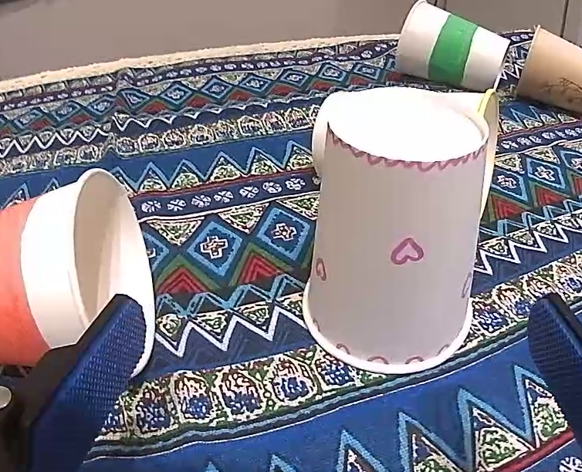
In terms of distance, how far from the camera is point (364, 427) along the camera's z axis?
0.161 meters

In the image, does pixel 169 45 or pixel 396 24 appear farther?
pixel 396 24

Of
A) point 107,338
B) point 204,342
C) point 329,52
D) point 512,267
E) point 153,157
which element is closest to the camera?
point 107,338

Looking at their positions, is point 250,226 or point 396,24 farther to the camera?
point 396,24

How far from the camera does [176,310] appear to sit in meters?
0.204

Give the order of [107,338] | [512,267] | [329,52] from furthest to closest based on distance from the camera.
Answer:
1. [329,52]
2. [512,267]
3. [107,338]

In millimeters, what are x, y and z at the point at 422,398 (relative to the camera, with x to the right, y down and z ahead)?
(48, 63, 169)

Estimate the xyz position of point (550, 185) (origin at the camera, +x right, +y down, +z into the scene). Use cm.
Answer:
(16.8, -2.9, 27.5)

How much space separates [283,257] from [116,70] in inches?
12.65

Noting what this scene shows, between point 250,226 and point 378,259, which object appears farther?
point 250,226

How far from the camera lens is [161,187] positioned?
279 millimetres

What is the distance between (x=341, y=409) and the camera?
16.7cm

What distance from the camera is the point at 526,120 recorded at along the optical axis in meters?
0.346

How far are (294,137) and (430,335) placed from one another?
0.636ft

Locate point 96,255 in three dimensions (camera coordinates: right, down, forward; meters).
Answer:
(-0.083, 0.010, 0.192)

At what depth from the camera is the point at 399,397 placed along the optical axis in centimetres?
17.0

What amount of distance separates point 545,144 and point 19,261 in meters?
0.343

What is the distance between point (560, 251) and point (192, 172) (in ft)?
0.724

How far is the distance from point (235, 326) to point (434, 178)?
0.108 metres

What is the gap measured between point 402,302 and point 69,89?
1.291 ft

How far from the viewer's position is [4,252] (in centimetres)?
14.0

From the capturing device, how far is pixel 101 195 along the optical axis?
0.177m

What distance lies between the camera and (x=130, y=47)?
1042 millimetres
